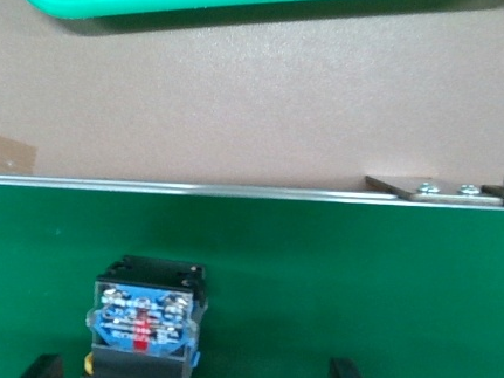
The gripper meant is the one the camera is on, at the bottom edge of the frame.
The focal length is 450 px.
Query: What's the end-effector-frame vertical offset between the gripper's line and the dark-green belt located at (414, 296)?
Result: 1.0 inches up
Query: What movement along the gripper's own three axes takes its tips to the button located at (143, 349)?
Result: 0.7 inches left, 0.6 inches up, 0.7 inches back
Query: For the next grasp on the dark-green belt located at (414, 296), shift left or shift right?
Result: Right
